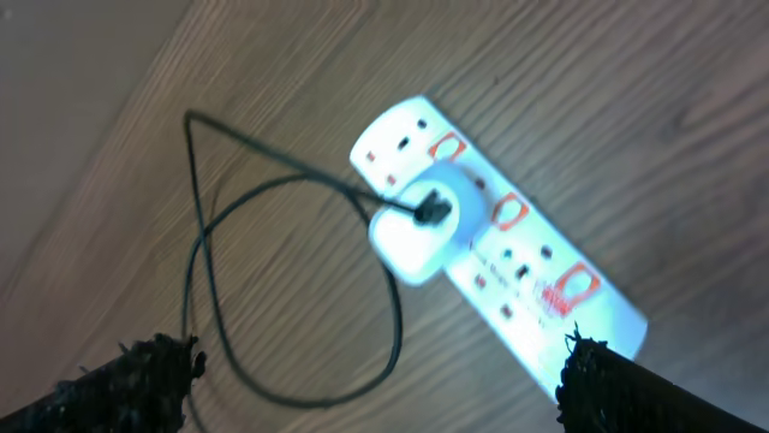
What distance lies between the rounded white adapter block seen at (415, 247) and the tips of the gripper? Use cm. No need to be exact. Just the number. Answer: 13
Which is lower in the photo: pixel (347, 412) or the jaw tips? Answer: pixel (347, 412)
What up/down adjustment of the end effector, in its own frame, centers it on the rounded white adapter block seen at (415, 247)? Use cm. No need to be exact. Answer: 4 down
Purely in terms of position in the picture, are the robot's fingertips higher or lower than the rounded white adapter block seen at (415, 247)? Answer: lower
